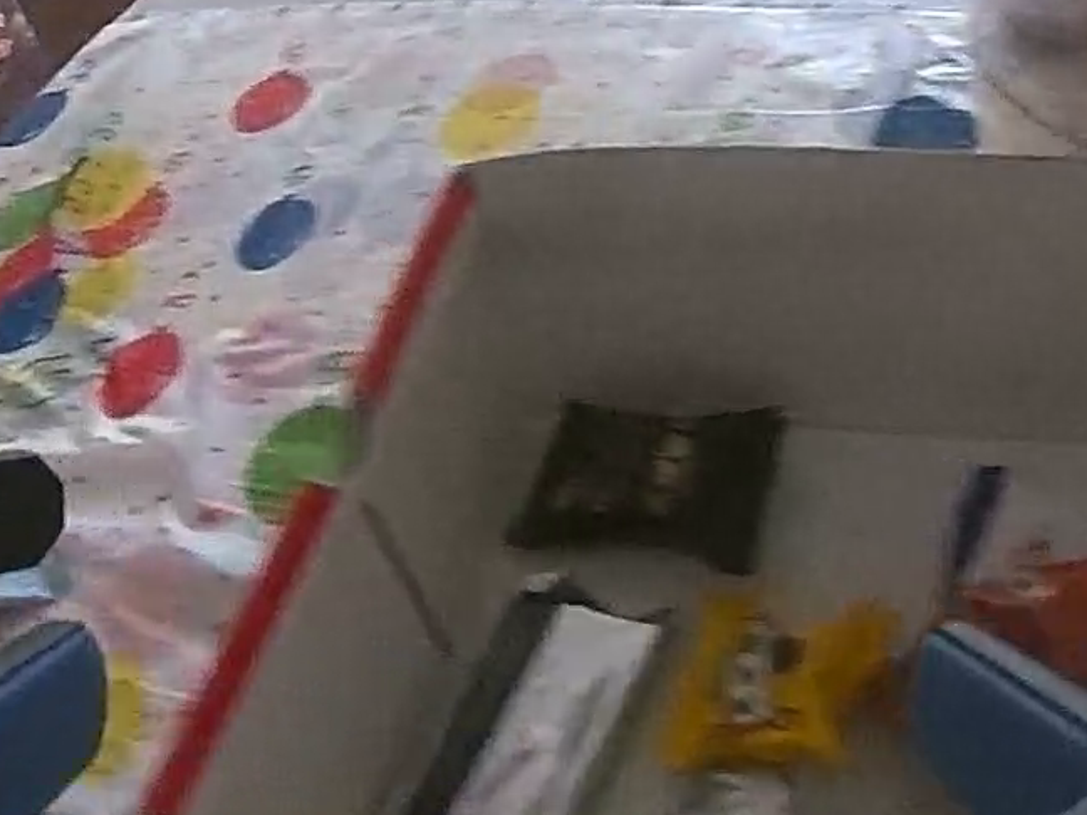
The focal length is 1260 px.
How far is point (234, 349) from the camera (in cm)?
49.2
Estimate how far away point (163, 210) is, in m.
0.577
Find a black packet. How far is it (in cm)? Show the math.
Pixel: (653, 482)
Opposite edges: (638, 551), (655, 413)
Size in pixels = √((655 - 638)² + (551 - 413)²) = 139 px
True size ≈ 4.2 cm
Depth = focal length · true size / size in pixels = 1260 · 4.2 / 139 = 38.1 cm
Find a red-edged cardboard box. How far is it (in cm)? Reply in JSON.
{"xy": [946, 277], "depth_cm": 33.3}
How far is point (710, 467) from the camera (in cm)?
35.9
